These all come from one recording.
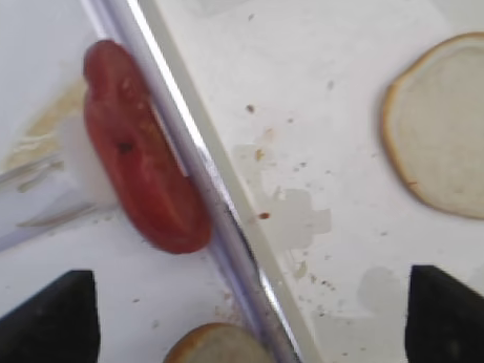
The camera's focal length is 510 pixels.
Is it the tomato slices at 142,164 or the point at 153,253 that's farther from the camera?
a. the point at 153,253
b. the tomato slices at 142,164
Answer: a. the point at 153,253
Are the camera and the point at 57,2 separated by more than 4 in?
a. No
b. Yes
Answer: b. Yes
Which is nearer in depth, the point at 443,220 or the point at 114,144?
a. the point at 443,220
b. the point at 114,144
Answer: b. the point at 114,144
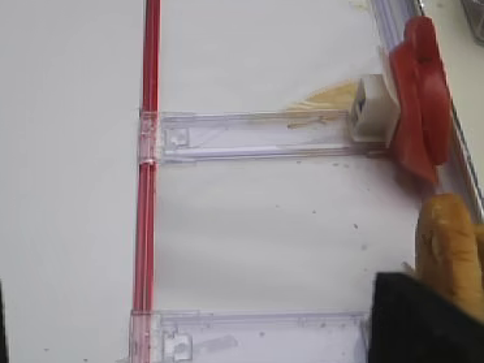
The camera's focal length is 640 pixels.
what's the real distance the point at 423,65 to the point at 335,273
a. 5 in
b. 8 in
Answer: a. 5 in
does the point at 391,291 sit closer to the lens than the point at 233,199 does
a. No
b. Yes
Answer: b. Yes
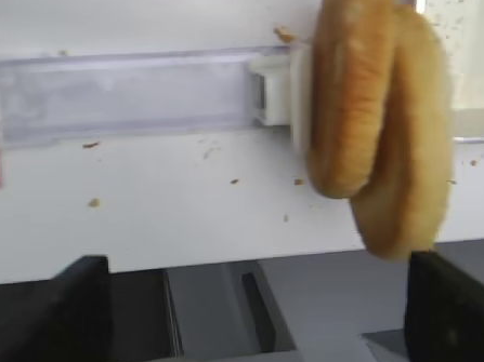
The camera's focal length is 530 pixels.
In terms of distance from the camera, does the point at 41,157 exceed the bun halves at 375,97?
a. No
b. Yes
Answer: b. Yes
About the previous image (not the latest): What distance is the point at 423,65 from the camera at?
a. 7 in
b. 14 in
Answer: b. 14 in
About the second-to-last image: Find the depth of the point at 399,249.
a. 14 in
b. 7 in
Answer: a. 14 in
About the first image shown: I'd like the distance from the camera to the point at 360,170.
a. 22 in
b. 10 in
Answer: b. 10 in
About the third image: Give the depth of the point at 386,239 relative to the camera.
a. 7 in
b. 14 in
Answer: a. 7 in
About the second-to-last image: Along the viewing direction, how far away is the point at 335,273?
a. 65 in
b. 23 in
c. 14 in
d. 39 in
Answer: c. 14 in
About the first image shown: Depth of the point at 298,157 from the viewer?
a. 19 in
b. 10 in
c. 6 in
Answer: b. 10 in
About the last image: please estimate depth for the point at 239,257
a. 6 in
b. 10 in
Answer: b. 10 in
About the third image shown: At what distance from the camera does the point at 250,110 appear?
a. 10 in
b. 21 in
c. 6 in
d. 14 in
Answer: a. 10 in
